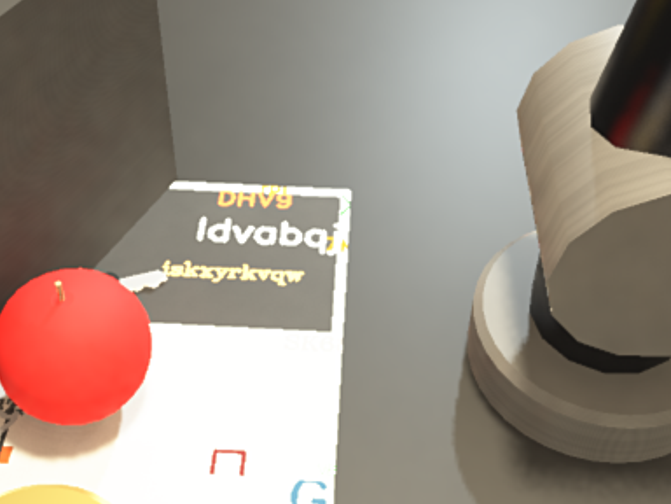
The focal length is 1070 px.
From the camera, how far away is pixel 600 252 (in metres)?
0.395

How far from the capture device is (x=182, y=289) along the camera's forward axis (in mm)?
547

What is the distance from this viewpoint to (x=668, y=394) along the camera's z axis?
467mm

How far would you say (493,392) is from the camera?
49.2 cm

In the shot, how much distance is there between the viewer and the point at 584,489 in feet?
1.556

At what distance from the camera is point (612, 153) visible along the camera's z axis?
398 millimetres

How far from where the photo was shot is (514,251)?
524 millimetres
